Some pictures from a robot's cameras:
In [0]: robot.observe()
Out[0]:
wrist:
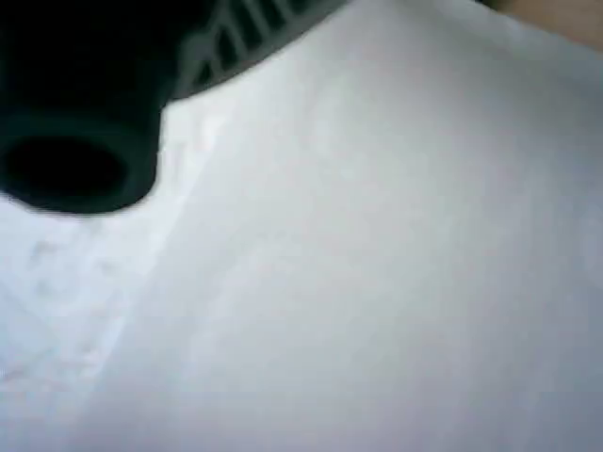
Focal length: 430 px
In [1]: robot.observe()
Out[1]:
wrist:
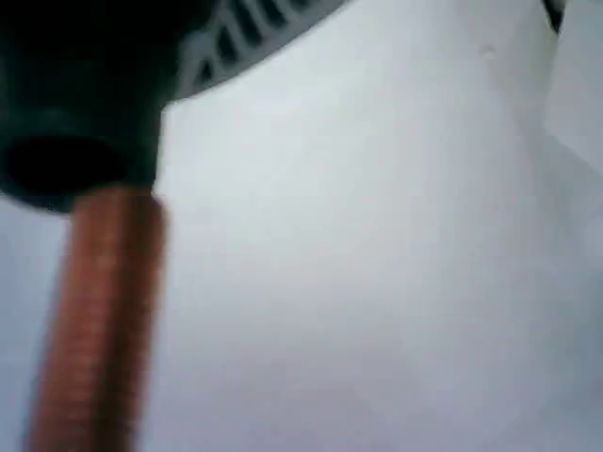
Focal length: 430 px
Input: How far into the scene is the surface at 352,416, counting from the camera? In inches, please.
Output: 8.0
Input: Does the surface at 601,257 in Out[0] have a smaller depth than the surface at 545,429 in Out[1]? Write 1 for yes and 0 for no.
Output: 0
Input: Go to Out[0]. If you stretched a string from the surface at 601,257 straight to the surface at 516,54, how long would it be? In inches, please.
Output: 4.7
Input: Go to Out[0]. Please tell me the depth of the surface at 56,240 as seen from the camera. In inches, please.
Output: 8.6
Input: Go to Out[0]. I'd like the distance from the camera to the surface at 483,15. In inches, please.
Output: 7.5
